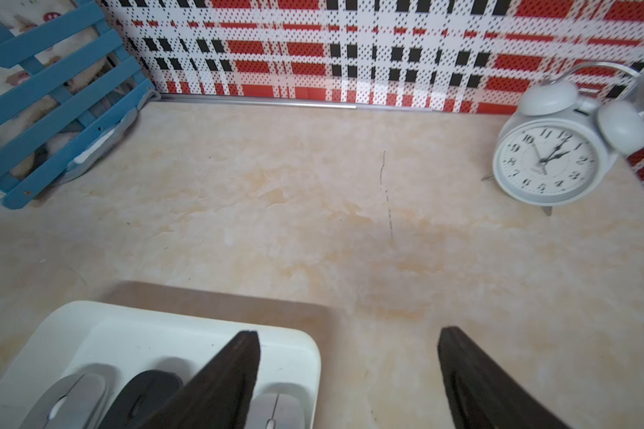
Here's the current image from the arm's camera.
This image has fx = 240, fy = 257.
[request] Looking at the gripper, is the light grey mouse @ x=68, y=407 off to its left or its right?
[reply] My answer: left.
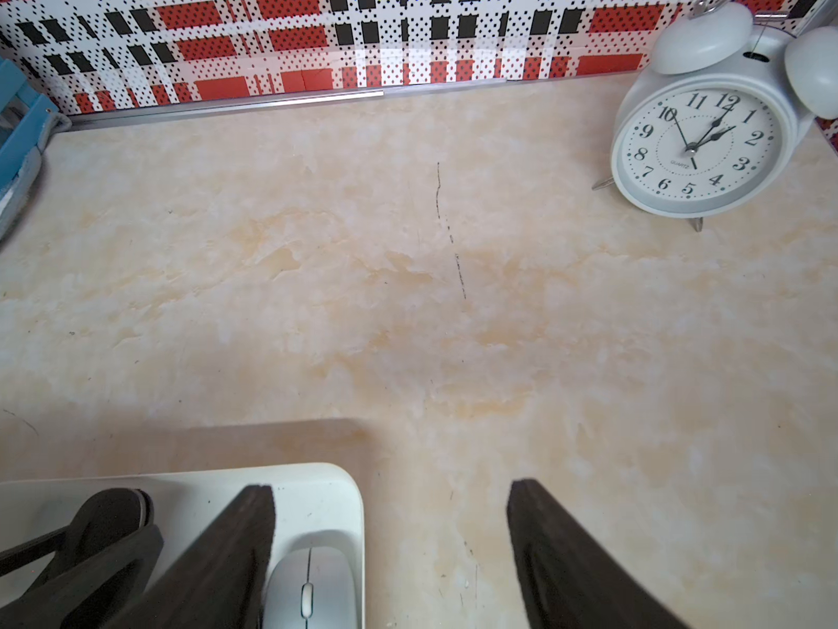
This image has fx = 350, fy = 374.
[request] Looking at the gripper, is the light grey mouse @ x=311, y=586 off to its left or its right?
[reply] My answer: left.
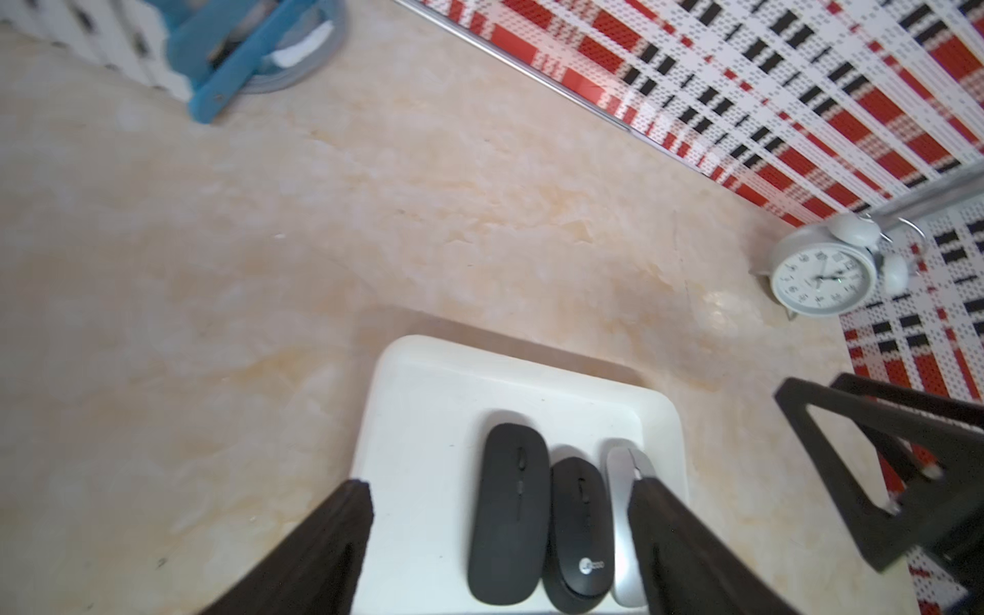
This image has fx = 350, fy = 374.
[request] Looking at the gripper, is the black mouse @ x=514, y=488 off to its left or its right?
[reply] My answer: right.
